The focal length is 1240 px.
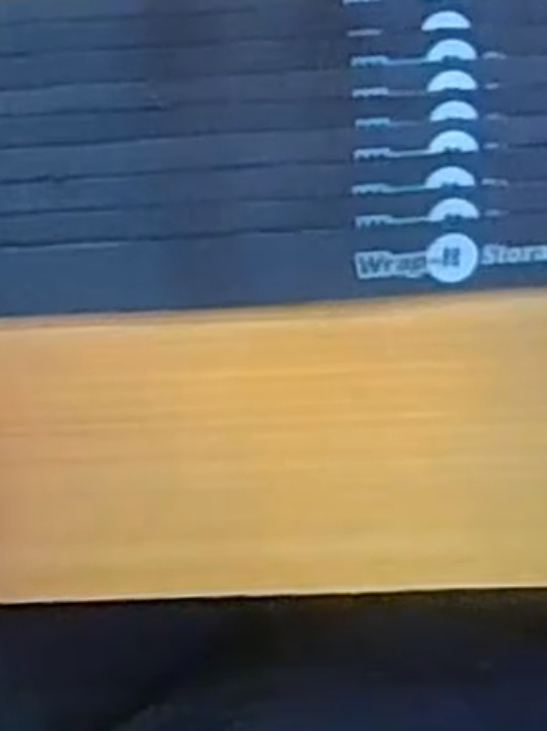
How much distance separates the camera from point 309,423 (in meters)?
0.327

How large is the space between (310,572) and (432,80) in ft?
0.437

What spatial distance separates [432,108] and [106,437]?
0.393 feet

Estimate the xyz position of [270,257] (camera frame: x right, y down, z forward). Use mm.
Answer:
(-1, -27, 312)

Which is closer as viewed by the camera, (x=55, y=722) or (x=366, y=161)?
(x=366, y=161)

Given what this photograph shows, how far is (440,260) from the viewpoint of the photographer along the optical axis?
0.312 meters

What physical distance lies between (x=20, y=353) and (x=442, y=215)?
0.114 meters

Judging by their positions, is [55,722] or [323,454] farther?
[55,722]

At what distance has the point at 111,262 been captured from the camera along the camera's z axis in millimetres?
313

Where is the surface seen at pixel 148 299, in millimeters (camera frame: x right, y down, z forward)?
(-32, -17, 315)

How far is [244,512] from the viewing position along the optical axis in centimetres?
33.4

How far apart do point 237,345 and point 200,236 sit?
0.104 ft

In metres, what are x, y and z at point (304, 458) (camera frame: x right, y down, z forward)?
(0.008, 0.024, 0.329)

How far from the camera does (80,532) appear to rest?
33.5 cm

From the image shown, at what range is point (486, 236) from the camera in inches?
12.25

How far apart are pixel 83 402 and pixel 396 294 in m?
0.087

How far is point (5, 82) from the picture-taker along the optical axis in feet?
1.005

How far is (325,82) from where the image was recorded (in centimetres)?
30.3

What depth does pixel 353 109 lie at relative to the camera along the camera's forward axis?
0.998 ft

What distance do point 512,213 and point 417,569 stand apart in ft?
0.319
